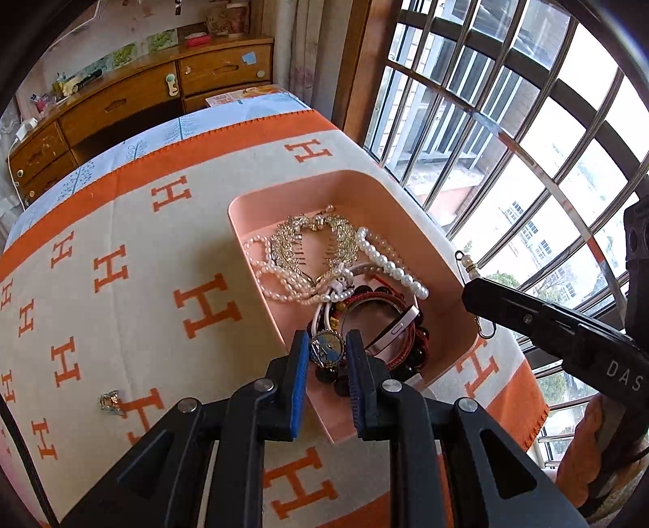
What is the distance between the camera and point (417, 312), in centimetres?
approx. 15.0 cm
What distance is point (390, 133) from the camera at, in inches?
approx. 26.7 in
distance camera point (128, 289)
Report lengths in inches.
approx. 6.9 in
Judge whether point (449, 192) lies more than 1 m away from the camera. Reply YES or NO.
YES
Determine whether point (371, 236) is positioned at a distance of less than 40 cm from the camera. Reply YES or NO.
YES
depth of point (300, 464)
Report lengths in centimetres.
approx. 13.3 cm
